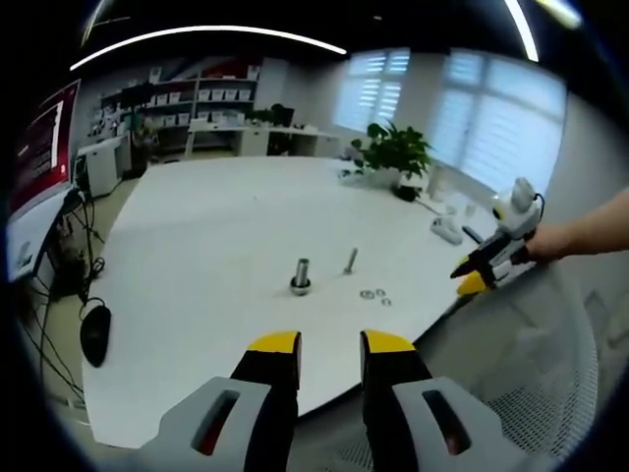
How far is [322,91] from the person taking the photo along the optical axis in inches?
160.28

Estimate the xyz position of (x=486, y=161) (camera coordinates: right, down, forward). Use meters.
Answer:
(1.858, -0.924, 1.812)

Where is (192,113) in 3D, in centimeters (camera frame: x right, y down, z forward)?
(-331.9, -306.9, 354.0)

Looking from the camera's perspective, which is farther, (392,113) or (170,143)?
(170,143)

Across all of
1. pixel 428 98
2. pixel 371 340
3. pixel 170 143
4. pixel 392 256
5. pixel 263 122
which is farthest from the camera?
pixel 170 143

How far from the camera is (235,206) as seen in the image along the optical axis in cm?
57.1

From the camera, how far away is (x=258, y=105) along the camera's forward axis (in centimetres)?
430.4

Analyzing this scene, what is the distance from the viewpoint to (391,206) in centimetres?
83.6

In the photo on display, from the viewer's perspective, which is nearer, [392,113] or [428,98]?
[428,98]

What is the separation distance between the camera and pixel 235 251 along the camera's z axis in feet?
1.352

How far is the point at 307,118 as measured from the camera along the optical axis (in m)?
4.652

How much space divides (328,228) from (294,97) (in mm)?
5615

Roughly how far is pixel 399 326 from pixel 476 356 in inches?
7.28

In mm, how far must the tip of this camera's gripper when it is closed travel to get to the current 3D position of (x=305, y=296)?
241

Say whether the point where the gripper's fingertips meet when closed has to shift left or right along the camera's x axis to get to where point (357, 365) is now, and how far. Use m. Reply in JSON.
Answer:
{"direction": "right", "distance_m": 0.044}

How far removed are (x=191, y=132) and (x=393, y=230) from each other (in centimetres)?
302.8

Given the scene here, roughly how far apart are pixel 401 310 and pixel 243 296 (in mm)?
293

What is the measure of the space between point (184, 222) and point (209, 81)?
17.759ft

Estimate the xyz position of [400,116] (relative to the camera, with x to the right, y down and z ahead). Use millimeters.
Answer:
(1093, -1881, 2637)

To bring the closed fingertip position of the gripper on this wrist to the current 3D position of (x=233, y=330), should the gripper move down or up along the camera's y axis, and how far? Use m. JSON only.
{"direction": "down", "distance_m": 0.084}

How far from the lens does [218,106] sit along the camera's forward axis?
3824 mm

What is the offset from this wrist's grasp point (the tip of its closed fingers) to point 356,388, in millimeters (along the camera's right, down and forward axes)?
(41, 158, 112)

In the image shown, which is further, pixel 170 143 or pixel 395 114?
pixel 170 143

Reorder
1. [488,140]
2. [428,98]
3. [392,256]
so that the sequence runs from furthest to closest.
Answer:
[428,98], [488,140], [392,256]

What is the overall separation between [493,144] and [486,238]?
1774 mm

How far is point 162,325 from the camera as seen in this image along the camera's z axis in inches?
8.83

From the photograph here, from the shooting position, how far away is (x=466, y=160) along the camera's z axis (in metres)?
2.014
